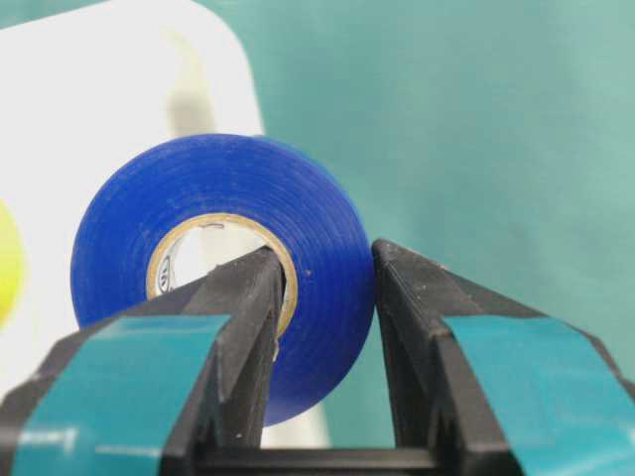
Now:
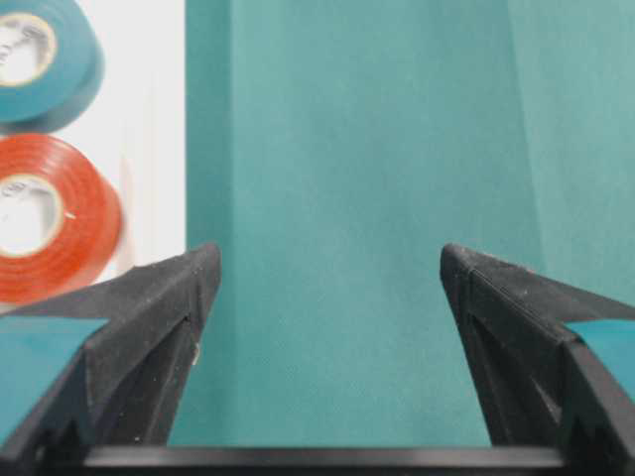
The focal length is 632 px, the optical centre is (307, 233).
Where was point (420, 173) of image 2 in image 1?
out of view
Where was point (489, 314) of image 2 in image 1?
on the gripper
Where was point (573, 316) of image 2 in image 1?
on the gripper
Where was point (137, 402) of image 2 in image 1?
on the gripper
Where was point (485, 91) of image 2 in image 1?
out of view
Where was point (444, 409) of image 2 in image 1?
out of view
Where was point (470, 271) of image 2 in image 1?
on the gripper
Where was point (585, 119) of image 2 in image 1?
out of view
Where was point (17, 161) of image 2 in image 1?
out of view
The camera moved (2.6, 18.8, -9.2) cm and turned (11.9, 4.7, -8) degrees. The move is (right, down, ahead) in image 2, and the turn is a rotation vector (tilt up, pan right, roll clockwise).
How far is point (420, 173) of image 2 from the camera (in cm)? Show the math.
In image 1: out of view, so can't triangulate
Depth ≈ 27.7 cm
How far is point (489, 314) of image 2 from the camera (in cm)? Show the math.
In image 1: it moves with the camera, so can't triangulate
Depth ≈ 12.3 cm
